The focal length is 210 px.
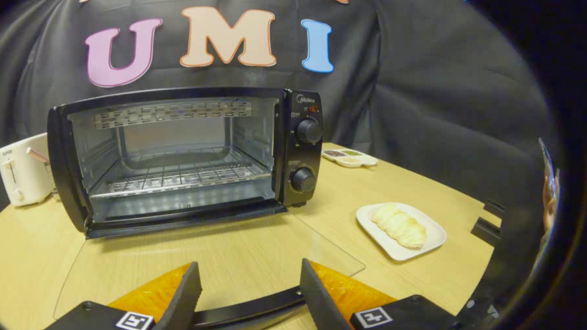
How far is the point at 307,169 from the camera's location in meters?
0.311

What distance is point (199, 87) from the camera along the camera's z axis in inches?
7.72

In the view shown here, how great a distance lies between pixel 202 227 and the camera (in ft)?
0.846

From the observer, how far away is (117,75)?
18.23 inches

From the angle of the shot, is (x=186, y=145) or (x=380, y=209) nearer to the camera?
(x=380, y=209)

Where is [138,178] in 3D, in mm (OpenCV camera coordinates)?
(-244, 19, 274)

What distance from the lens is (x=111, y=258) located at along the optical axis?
162 millimetres

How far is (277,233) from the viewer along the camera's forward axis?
10.99 inches

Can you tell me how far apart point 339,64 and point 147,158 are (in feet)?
2.878

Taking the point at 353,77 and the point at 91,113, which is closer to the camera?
the point at 91,113

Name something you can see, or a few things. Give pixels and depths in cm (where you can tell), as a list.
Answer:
- white square plate (433,242)
- small divided dish (350,158): 64.3 cm
- food (399,225): 26.9 cm
- black toaster oven (181,159): 36.9 cm
- round wooden table (25,254)
- white pop-up toaster (22,170)

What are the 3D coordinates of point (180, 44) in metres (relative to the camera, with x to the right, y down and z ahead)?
(-0.341, -0.480, 0.531)

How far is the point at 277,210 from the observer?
0.301 metres

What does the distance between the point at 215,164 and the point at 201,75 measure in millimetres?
439

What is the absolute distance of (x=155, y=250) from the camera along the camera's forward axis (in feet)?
0.656

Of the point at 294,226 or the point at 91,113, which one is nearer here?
the point at 91,113

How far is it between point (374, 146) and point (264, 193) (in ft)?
3.051

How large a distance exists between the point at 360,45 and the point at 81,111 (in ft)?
3.614
